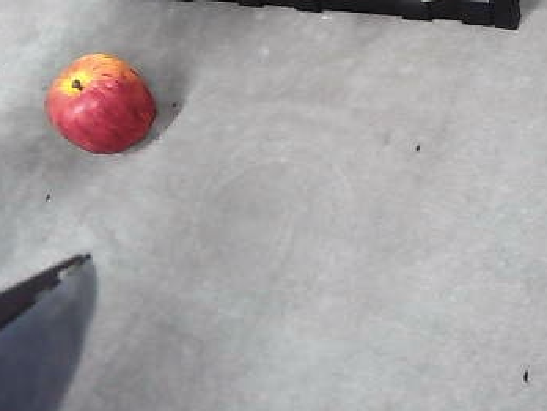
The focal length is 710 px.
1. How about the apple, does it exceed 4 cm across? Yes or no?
yes
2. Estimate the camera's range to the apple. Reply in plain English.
From the lens, the apple is about 52.0 cm away.
